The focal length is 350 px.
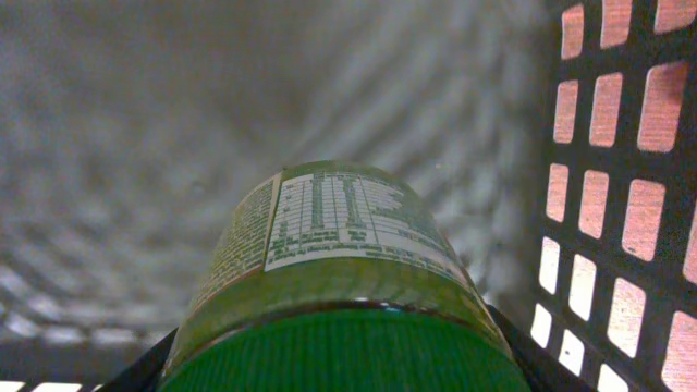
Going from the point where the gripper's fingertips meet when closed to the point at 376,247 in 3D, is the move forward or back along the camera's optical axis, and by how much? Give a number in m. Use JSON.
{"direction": "back", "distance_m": 0.033}

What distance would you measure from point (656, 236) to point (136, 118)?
23.2 centimetres

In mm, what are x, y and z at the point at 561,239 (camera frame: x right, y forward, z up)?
(97, 157, -20)

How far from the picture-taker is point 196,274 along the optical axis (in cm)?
20.8

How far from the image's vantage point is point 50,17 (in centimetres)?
17.2

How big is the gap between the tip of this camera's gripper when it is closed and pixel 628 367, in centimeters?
10.7

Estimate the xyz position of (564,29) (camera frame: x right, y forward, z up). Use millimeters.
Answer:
(92, 147, 69)

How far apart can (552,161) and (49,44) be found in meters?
0.253

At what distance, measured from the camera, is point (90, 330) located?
0.222m

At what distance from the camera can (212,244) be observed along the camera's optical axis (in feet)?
0.667

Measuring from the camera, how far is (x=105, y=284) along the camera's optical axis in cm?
21.4

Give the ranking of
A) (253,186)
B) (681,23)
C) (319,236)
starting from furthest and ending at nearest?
(253,186), (681,23), (319,236)

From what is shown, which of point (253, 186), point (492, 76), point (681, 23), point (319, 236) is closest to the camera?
point (319, 236)

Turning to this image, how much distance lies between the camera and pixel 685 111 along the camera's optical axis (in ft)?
0.329

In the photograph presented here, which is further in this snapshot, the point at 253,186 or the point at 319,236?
the point at 253,186

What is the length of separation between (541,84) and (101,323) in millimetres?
284

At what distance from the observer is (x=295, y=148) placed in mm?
188

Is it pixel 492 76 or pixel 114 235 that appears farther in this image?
pixel 114 235

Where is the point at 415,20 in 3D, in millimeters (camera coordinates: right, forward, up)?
(34, 169, 84)

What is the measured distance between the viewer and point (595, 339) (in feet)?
0.452

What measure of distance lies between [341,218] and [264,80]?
13.5cm

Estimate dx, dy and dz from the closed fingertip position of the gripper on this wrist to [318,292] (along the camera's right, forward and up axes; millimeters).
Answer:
(-4, -42, 20)

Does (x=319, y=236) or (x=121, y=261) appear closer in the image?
(x=319, y=236)

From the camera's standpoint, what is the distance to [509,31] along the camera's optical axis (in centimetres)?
16.5

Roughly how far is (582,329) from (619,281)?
0.031m

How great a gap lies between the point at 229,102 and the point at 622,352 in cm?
20.0

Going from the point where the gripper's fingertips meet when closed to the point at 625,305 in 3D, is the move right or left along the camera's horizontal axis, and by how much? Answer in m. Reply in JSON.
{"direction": "right", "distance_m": 0.099}
